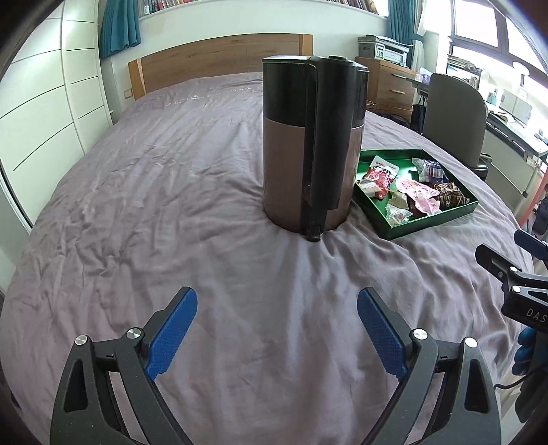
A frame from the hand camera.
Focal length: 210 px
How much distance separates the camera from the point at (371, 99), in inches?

about 56.2 inches

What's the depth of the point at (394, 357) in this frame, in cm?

about 6.3 centimetres

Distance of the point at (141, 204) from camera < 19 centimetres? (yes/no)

no

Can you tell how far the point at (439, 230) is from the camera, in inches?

about 11.0 inches

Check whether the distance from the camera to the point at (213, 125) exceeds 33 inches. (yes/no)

no

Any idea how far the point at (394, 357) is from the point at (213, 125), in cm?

about 69.8 centimetres

